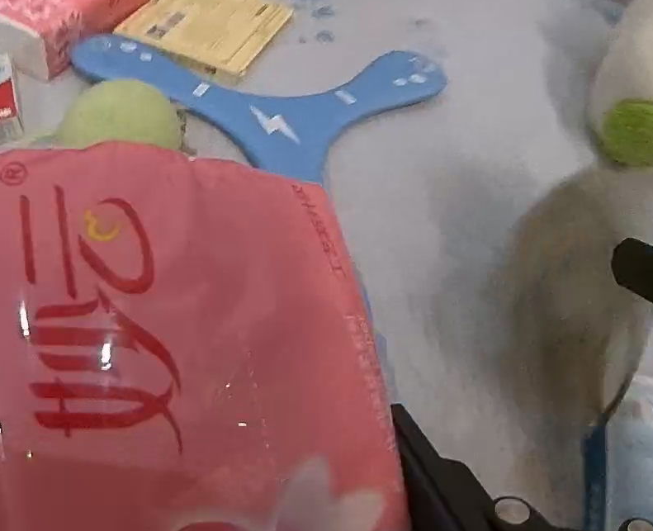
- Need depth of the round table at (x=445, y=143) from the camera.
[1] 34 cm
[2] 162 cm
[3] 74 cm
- 1
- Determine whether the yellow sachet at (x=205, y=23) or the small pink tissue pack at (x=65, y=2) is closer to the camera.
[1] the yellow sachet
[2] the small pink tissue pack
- 2
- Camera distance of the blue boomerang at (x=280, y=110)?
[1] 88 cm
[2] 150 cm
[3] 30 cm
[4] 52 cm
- 3
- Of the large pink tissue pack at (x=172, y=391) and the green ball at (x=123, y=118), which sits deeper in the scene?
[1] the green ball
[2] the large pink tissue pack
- 1
